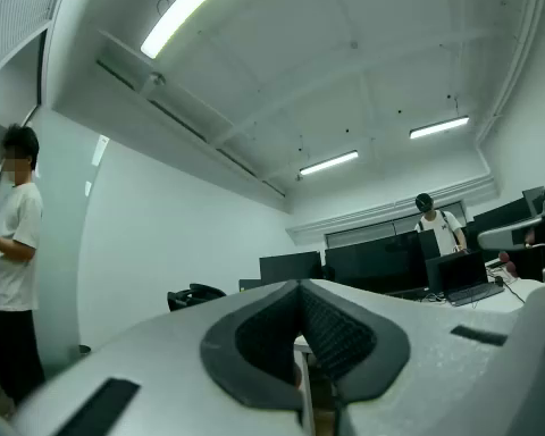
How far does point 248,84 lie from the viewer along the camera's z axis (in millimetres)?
2111

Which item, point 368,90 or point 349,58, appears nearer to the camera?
point 349,58

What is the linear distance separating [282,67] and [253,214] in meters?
2.798

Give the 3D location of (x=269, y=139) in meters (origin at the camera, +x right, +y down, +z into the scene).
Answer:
(-0.084, -1.604, 3.281)

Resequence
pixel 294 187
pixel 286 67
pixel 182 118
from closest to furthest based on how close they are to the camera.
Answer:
pixel 286 67
pixel 182 118
pixel 294 187

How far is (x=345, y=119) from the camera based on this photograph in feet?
8.813

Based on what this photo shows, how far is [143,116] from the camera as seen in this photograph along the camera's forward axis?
2113mm

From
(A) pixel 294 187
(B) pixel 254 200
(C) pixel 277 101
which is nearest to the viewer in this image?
(C) pixel 277 101

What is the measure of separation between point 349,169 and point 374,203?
1.117 m

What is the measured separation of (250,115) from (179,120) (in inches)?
51.64

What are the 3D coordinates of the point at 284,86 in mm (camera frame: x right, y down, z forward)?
(132, -1963, 2142)

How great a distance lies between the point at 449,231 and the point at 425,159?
2671mm

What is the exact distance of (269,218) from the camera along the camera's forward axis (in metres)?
4.209

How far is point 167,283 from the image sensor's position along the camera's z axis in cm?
197.6

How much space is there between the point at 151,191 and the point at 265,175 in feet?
8.681

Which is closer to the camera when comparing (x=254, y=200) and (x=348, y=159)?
(x=348, y=159)

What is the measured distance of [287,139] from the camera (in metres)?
3.263

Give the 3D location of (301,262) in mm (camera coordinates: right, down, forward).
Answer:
(217, 349, 1303)

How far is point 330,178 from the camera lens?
4.364m

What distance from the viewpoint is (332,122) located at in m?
2.773

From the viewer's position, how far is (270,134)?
315.6 cm

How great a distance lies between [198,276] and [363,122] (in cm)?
386.2

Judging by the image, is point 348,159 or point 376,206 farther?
point 376,206
